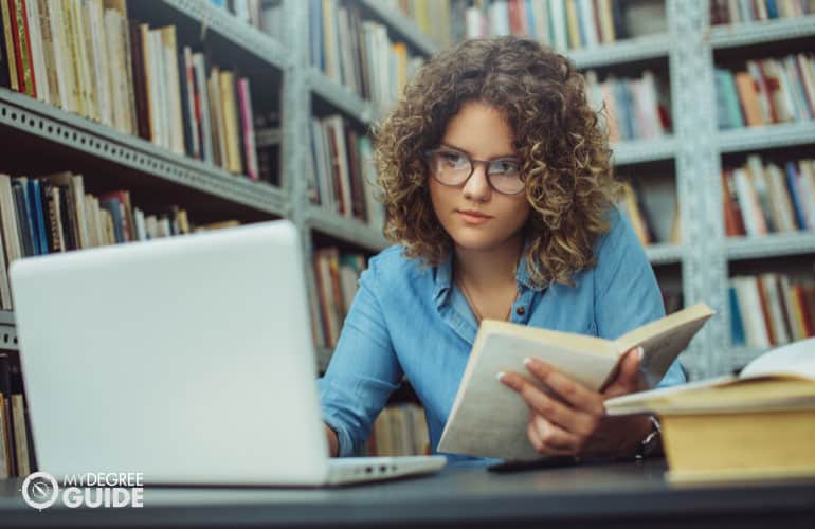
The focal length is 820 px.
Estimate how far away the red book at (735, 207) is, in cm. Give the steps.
Edges: (726, 169), (736, 236)
Real size: about 22.2 cm
Size in the image = sqrt((736 - 726)^2 + (236 - 169)^2) = 68 px
Distance = focal length * real size / size in the image = 820 * 22.2 / 68 = 267.7 cm
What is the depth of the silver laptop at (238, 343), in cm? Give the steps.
Edges: (35, 455), (444, 457)
Real size: about 32.7 cm
Size in the image = sqrt((444 - 35)^2 + (457 - 455)^2) = 409 px
Distance = focal length * real size / size in the image = 820 * 32.7 / 409 = 65.6 cm
